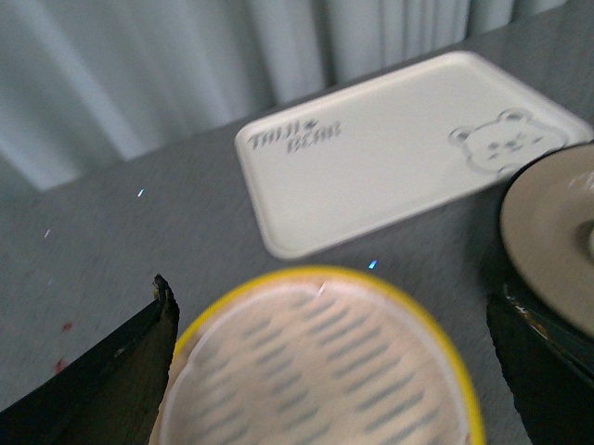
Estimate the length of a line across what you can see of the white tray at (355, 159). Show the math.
Real size ≈ 39.7 cm
Edge pixels: (251, 198), (539, 94)
Apparent size = √((539 − 251)² + (198 − 94)²) = 306 px
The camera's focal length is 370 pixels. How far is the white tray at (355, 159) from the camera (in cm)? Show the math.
Distance from the camera = focal length × real size / apparent size = 370 × 39.7 / 306 = 48.0 cm
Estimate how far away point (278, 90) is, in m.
0.610
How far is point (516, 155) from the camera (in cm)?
42.7
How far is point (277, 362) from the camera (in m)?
0.297
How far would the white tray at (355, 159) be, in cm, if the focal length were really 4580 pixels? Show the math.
Distance from the camera = focal length × real size / apparent size = 4580 × 39.7 / 306 = 594.2 cm
